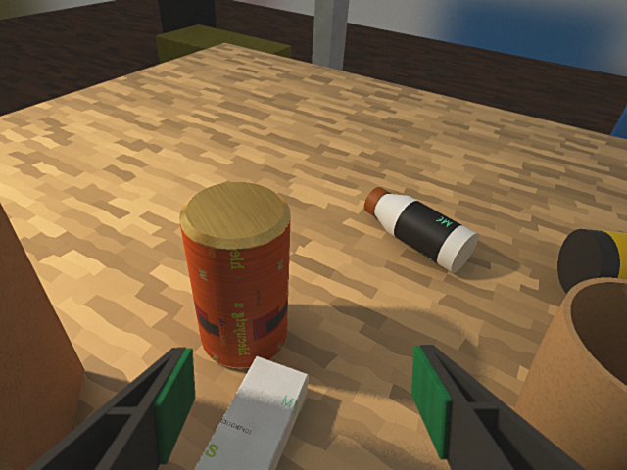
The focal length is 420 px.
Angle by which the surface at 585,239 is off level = 90 degrees
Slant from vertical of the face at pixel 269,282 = 0 degrees
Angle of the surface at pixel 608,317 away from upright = 4 degrees
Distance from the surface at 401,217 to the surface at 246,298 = 20.2 centimetres
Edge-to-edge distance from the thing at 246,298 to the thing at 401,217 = 14.4 centimetres
